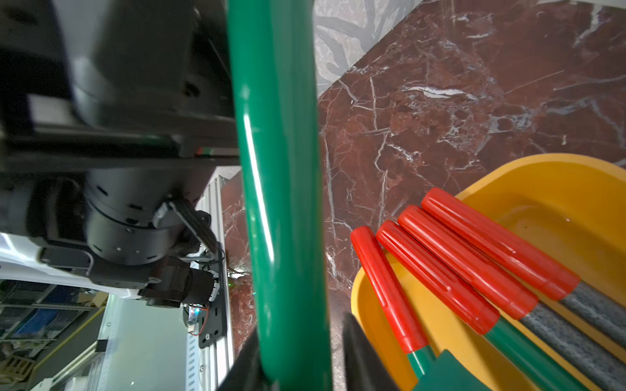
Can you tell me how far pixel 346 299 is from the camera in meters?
0.316

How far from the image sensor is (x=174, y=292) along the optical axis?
1.237ft

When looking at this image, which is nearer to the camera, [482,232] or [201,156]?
[201,156]

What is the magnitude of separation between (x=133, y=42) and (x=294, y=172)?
0.045m

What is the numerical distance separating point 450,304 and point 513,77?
318mm

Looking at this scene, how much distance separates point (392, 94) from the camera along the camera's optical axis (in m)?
0.418

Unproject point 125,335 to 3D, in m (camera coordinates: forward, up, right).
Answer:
(0.611, -0.360, -0.504)

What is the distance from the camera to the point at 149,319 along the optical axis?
0.576 metres

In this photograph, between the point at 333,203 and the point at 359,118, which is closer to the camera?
the point at 333,203

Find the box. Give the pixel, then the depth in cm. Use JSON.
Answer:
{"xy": [542, 176], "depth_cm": 20.5}

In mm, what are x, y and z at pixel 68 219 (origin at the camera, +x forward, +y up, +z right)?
(125, -12, -135)

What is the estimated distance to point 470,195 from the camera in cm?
21.7

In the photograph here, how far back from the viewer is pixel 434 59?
394 mm

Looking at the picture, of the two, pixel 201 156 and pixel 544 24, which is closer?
pixel 201 156

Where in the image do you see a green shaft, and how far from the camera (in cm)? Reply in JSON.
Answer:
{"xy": [277, 168], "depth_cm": 5.3}

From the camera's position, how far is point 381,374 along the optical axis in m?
0.063

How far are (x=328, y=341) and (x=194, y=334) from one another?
0.501 m

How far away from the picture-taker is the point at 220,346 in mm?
407

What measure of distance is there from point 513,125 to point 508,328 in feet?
0.800
